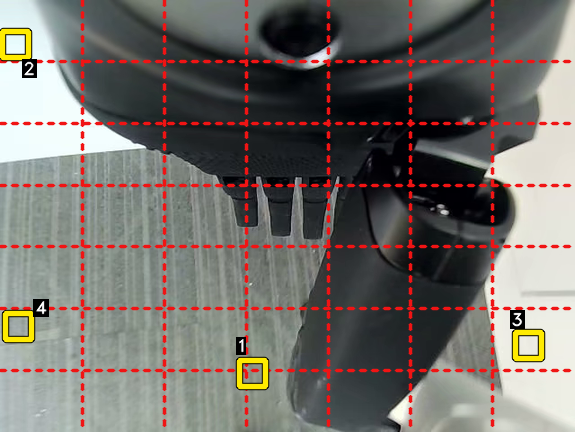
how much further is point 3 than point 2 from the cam 11.7 centimeters
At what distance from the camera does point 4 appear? 53.8 centimeters
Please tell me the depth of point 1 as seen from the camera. 57.6 centimeters
